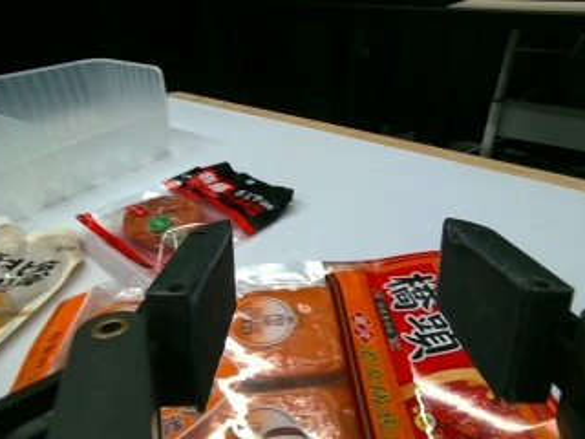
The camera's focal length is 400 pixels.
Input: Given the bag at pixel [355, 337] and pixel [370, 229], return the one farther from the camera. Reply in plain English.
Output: Looks like pixel [370, 229].
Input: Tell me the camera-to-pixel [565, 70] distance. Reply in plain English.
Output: 158.1 cm.
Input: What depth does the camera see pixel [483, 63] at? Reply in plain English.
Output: 187.5 cm or so.
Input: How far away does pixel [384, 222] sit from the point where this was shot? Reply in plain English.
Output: Somewhere near 33.3 cm.
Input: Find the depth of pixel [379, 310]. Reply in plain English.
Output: 23.2 cm or so.
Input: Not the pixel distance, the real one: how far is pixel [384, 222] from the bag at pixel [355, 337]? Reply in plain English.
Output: I'd say 14.3 cm.
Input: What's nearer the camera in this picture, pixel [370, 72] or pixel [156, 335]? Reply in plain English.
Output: Pixel [156, 335] is closest.
